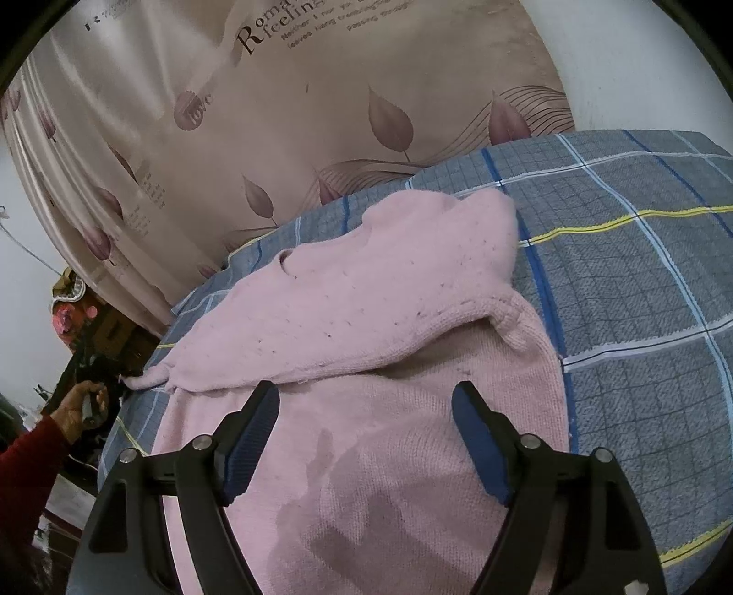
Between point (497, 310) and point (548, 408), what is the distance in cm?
5.4

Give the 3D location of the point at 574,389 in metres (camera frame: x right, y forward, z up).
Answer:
(0.100, 0.104, -0.038)

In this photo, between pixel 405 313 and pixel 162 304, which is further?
pixel 162 304

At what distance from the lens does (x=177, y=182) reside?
1.440 ft

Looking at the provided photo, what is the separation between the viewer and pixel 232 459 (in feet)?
0.219

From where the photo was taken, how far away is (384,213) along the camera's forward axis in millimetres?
295

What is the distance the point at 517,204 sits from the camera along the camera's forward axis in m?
0.222

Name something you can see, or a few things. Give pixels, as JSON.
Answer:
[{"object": "pink knit sweater", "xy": [366, 330]}]

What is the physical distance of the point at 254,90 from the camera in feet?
0.949

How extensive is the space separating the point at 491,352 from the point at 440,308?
0.037 metres

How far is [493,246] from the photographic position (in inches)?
6.65

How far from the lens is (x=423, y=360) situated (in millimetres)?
159

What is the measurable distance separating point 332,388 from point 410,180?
296 millimetres

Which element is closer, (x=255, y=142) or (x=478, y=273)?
(x=478, y=273)

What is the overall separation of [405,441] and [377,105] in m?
0.355

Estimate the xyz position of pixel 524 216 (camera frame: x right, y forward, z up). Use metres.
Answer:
(0.137, 0.207, 0.081)

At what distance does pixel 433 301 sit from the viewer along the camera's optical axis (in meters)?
0.152

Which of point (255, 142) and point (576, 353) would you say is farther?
point (255, 142)
